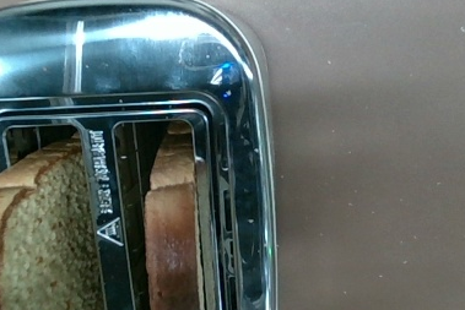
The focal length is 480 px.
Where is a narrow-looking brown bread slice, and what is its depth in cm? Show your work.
Pixel: (174, 267)
Endpoints: (146, 263), (200, 259)
Span in the image = √((200 − 146)² + (263 − 259)²) = 54 px
Physical span ≈ 2.1 cm
Distance = focal length × physical span / span in the image = 480 × 2.1 / 54 = 18.7 cm
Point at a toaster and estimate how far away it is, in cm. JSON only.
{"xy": [98, 65], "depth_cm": 20.6}
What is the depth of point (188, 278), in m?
0.187
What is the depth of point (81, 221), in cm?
25.2
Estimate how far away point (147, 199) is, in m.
0.190
